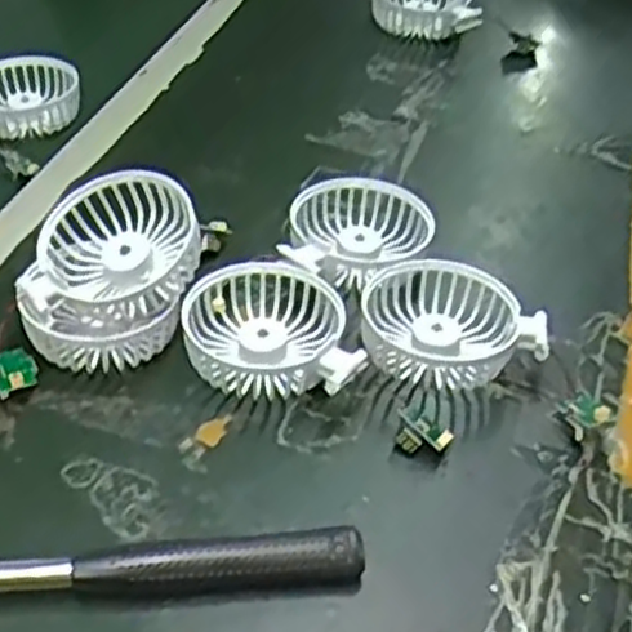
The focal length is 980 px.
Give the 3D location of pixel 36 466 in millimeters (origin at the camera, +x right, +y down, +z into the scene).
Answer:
(-142, 76, 494)

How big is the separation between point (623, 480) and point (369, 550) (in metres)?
0.144

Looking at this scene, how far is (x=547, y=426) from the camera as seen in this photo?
53.8 cm

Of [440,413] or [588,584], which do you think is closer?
[588,584]

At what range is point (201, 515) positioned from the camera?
1.570 ft

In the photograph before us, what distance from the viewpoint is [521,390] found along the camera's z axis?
1.841 ft

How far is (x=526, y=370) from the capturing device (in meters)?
0.569

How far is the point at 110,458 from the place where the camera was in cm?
49.8

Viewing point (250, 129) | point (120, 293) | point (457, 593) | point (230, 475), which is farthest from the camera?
point (250, 129)

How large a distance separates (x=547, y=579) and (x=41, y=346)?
29.4 cm

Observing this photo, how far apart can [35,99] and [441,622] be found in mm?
552

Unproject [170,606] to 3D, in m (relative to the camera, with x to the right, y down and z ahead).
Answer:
(-0.065, 0.130, 0.434)

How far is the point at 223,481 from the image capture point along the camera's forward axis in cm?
49.6

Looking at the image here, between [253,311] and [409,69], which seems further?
[409,69]

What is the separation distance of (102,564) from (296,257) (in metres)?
0.232

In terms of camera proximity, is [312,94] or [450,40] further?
[450,40]

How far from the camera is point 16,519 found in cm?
46.6

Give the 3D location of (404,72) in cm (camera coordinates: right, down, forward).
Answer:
(7.5, -20.8, 84.4)

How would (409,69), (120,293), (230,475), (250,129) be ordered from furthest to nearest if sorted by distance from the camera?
(409,69), (250,129), (120,293), (230,475)

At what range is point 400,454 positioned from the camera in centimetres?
51.4

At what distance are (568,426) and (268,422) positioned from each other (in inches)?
6.36

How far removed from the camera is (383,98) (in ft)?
2.641

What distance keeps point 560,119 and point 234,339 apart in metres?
0.370
